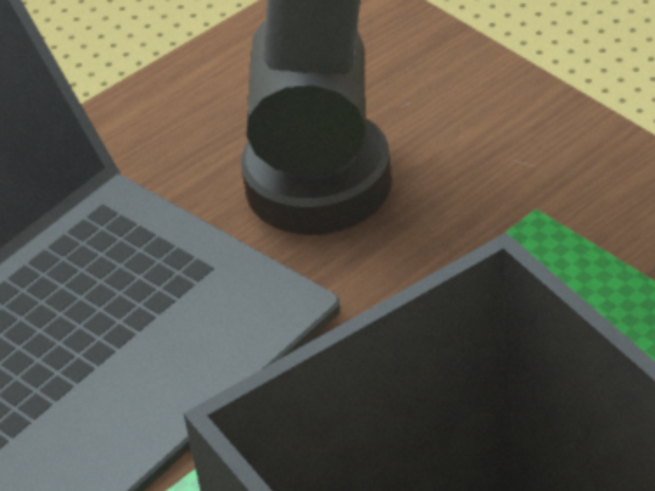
- Does point x=487, y=55 appear closer to the camera than point x=139, y=439 in this picture? Yes or no?
- No.
- Estimate the distance from the camera to point x=300, y=467.
- 0.99 metres.
- Camera-to-point x=140, y=353 range?
- 1.24 metres.
- I want to know how far point x=522, y=83 is from the camera.
- 1.42 metres.
- What's the camera depth reading for point x=270, y=297?
- 1.27 metres.
- Camera distance of point x=188, y=344?
- 1.24 metres.
